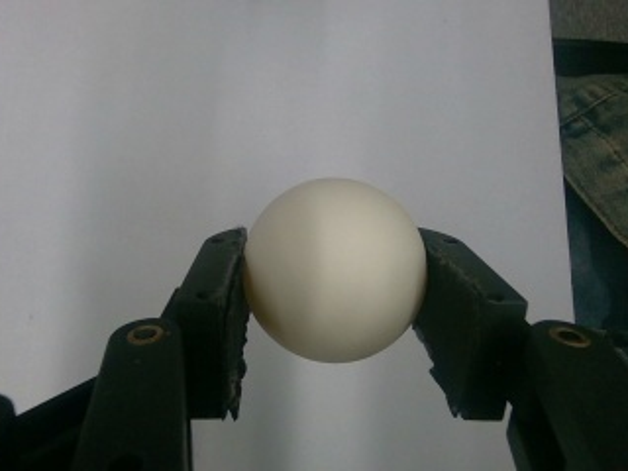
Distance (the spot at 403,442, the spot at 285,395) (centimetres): 5.7
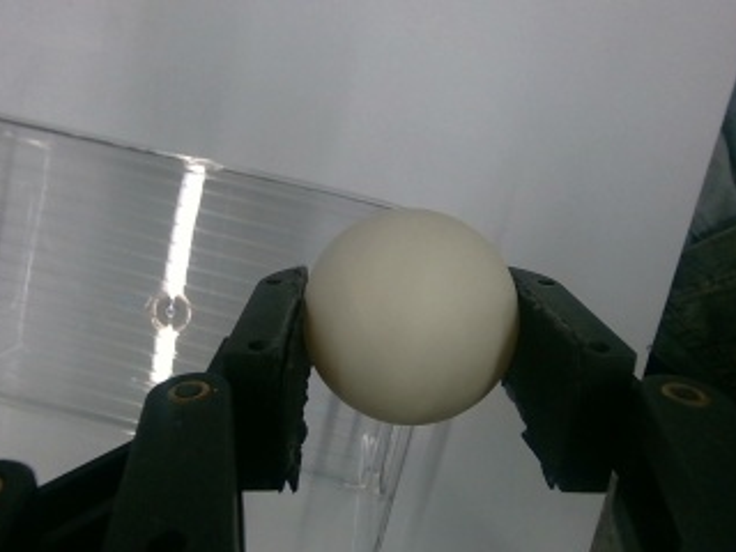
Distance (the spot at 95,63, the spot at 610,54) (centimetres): 26.7
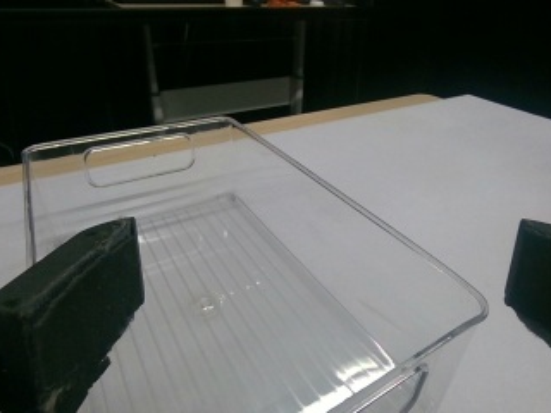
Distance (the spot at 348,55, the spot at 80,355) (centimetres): 206.8
